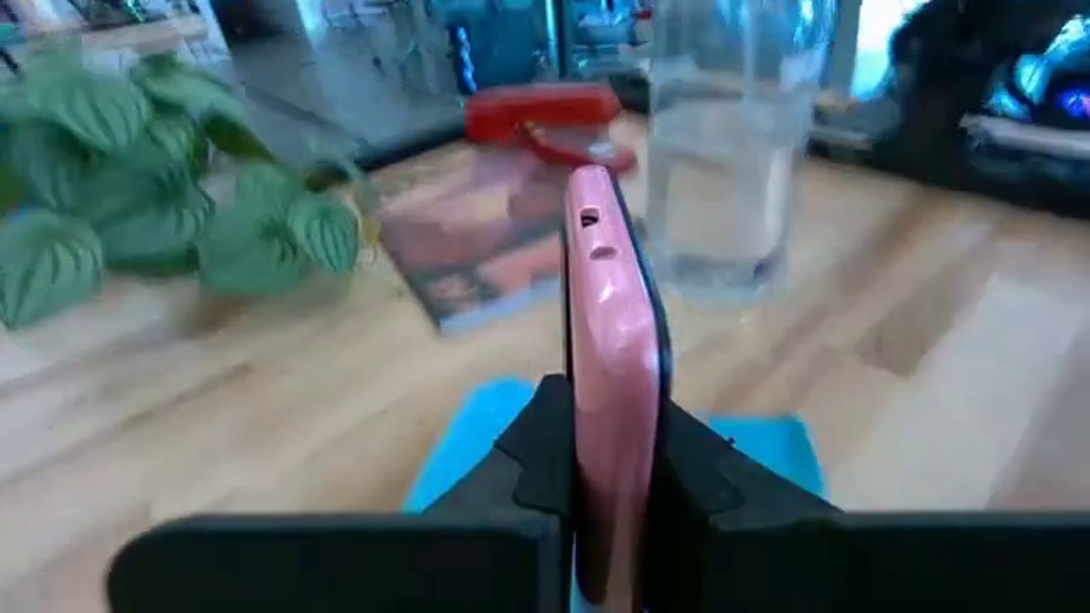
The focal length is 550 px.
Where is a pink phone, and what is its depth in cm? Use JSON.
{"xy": [615, 320], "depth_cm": 7.4}
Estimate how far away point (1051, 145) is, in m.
0.368
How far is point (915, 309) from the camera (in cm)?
30.5
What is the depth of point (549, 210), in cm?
41.1
